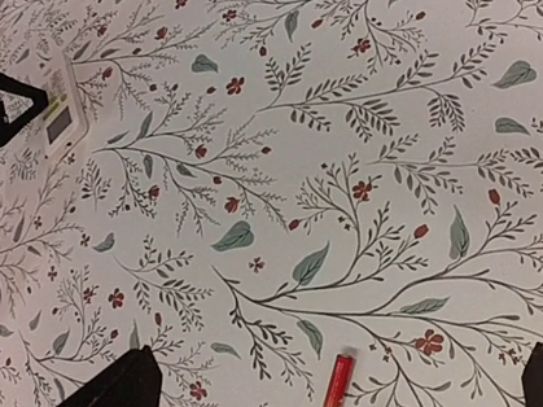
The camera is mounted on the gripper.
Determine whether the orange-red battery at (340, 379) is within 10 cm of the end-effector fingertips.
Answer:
No
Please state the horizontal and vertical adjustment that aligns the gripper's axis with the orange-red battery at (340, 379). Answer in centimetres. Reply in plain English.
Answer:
In the gripper's frame, pointing the fingers straight at the orange-red battery at (340, 379) calls for a shift of 0.3 cm right and 13.6 cm down.
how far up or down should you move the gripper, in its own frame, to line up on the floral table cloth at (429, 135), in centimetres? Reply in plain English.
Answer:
In the gripper's frame, the vertical correction needed to align with the floral table cloth at (429, 135) is 2.4 cm down.
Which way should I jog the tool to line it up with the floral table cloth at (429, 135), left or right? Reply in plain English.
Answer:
For alignment with the floral table cloth at (429, 135), the direction of travel is right.
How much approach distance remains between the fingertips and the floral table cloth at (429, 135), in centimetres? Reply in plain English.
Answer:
The along-axis distance from the fingertips to the floral table cloth at (429, 135) works out to 20.2 cm.
